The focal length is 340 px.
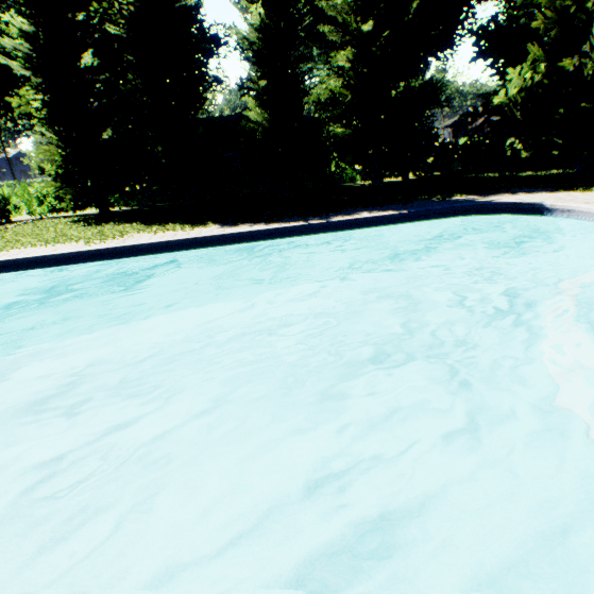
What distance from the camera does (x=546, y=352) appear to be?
7030 millimetres

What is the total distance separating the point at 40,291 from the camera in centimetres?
982

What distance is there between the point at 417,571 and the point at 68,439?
20.6 ft

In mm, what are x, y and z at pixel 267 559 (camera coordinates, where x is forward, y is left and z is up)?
(4215, 364, -3132)

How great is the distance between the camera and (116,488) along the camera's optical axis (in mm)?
5413

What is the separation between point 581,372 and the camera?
5835mm

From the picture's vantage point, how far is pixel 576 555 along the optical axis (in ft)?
12.7

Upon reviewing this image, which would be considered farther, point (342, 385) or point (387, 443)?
point (342, 385)

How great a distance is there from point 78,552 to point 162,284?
703 cm

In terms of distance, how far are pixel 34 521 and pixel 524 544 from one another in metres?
6.52

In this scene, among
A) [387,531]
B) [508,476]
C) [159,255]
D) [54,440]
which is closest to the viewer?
[387,531]

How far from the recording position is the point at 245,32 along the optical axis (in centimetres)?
1467

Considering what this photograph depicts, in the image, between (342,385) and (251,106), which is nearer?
(342,385)

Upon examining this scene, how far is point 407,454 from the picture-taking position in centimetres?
529

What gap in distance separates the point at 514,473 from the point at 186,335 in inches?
319

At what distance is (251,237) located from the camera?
34.0 ft

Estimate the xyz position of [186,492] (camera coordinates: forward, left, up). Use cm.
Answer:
(518, 166, -291)

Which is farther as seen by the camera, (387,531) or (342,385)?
(342,385)

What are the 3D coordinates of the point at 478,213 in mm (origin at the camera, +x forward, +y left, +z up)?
(11278, -6010, 2801)

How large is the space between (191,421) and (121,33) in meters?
17.1

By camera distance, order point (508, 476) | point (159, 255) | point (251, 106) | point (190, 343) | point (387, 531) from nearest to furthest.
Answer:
point (387, 531) → point (508, 476) → point (190, 343) → point (159, 255) → point (251, 106)

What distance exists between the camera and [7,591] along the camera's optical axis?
4259 millimetres

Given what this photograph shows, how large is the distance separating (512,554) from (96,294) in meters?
10.9
